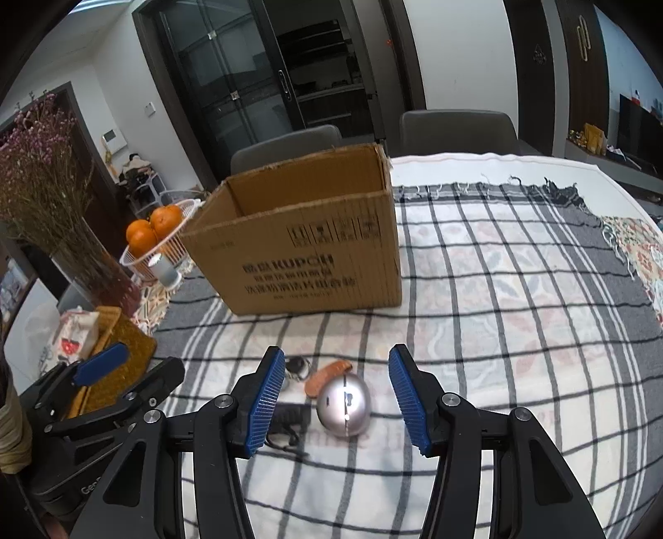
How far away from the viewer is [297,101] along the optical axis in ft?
3.992

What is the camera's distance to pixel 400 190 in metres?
0.468

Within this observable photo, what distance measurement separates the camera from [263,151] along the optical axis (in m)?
0.663

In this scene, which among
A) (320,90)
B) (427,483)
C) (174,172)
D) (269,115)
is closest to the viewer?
(427,483)

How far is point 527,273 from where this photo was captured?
0.273m

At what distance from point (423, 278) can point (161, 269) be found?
0.468 m

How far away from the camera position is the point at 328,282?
0.883ft

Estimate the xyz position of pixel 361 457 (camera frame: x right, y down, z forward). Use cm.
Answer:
(2.4, 15.6, 19.4)

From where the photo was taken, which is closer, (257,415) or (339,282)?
(257,415)

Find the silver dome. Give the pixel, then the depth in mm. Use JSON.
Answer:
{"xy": [344, 404], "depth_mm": 206}

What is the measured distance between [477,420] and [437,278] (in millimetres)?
268

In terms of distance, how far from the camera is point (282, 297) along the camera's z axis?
29.8 centimetres

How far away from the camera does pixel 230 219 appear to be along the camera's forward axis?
34.6cm

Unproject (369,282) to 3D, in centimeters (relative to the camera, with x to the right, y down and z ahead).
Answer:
(3.5, -0.3, 26.4)

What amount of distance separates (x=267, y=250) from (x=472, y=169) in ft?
1.676

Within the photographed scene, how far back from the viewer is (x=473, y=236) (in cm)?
34.3

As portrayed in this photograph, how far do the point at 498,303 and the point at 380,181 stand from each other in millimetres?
217

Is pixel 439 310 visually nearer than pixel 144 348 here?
Yes
